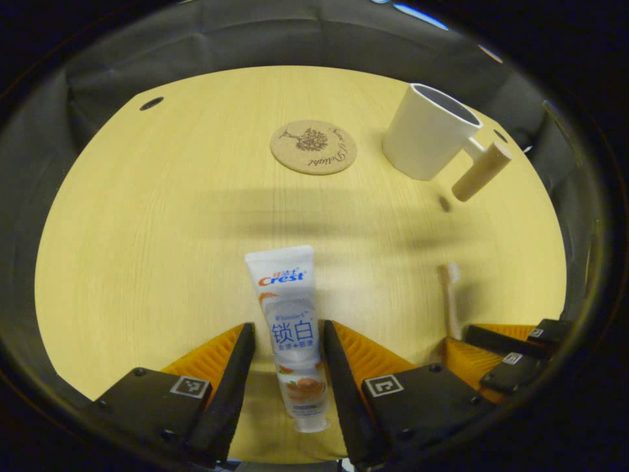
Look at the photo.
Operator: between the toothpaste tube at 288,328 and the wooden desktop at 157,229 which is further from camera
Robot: wooden desktop
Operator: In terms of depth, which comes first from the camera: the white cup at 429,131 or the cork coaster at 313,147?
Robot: white cup
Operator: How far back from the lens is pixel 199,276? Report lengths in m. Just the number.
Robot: 0.137
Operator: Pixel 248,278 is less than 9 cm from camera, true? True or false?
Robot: False.
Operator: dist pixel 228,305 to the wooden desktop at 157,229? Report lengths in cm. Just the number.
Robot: 9.9
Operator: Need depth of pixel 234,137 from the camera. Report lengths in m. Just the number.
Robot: 0.188
